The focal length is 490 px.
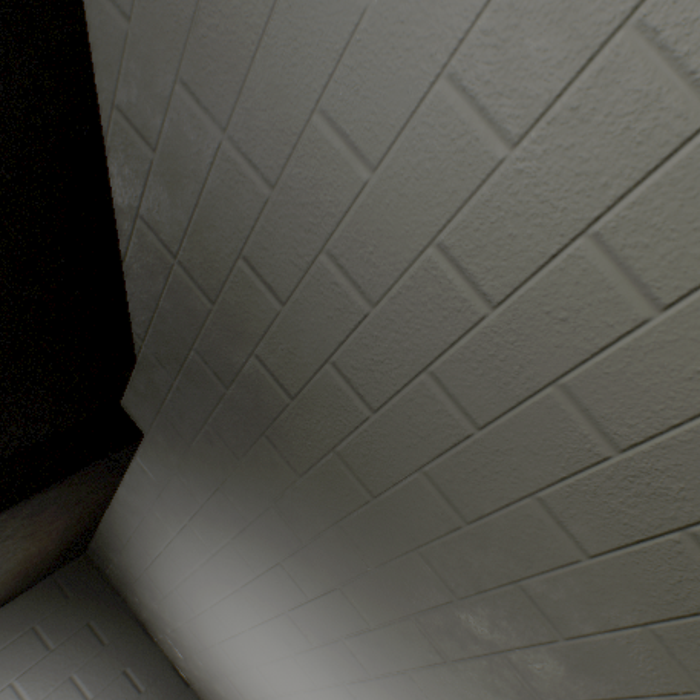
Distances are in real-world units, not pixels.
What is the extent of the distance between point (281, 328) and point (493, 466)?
0.60m

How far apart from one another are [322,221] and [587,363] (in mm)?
583

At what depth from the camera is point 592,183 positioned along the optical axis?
72cm

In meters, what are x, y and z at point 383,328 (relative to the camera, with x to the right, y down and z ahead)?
(0.07, -0.04, 1.04)

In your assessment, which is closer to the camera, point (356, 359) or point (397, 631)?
point (356, 359)

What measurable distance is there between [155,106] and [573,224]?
984mm

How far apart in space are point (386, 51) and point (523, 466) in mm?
782

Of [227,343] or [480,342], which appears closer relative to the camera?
[480,342]

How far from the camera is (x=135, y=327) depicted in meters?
1.63

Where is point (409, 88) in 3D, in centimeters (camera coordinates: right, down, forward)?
(10, -43, 83)

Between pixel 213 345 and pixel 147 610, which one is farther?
pixel 147 610

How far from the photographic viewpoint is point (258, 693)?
2.23m

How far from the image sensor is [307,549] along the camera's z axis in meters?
1.52

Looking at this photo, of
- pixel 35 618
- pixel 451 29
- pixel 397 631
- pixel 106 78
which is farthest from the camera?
pixel 35 618

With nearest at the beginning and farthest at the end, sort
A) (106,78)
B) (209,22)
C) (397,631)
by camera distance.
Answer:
(209,22) → (106,78) → (397,631)

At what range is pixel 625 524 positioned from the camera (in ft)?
2.83

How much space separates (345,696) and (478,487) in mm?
1251

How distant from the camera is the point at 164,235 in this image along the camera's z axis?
4.46 feet

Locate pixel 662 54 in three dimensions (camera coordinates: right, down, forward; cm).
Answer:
(39, -37, 63)

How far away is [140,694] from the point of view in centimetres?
266

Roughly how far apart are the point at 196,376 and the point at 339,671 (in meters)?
1.18

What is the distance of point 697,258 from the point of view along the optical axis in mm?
670

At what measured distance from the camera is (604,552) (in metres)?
0.91
